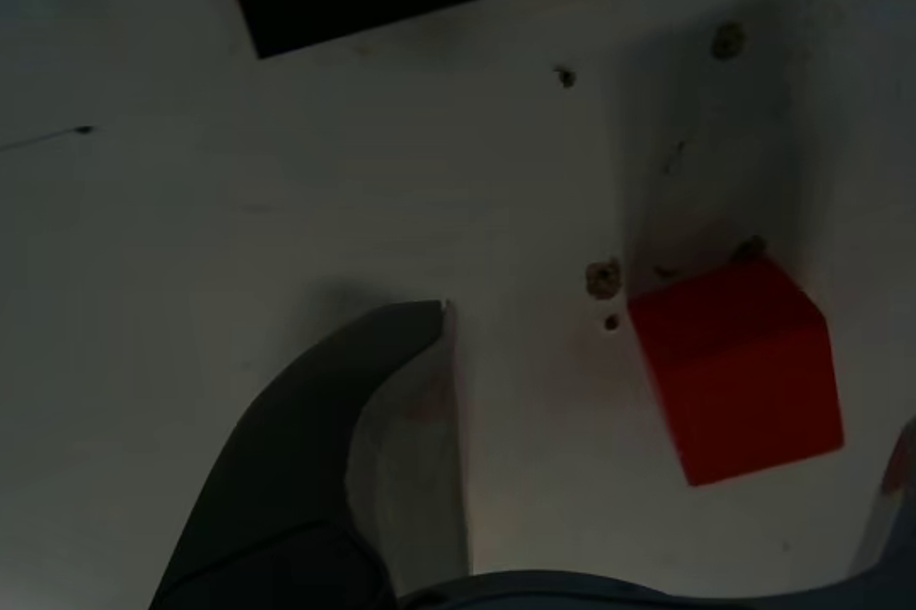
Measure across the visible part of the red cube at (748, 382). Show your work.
Physical span ≈ 5.6 cm
Edge pixels: (711, 268), (776, 466)
Span in the image = √((776 - 711)² + (466 - 268)²) = 208 px
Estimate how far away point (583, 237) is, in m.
0.181
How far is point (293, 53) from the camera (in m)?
0.161
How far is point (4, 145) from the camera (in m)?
0.177
